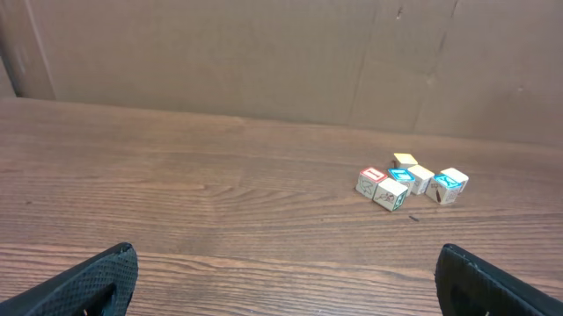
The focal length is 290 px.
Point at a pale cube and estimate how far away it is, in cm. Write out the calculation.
Location: (372, 175)
Opposite edges: (361, 192), (377, 170)
Apparent size = sqrt((377 - 361)^2 + (192 - 170)^2) = 27 px
Real size: about 3.9 cm
Depth = focal length * real size / apparent size = 290 * 3.9 / 27 = 41.9 cm
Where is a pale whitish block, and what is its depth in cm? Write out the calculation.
Location: (390, 196)
Opposite edges: (377, 187), (403, 200)
Apparent size = sqrt((403 - 377)^2 + (200 - 187)^2) = 29 px
Real size: about 3.8 cm
Depth = focal length * real size / apparent size = 290 * 3.8 / 29 = 38.0 cm
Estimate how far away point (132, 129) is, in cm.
52.4
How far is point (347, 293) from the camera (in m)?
0.273
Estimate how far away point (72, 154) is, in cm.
43.4
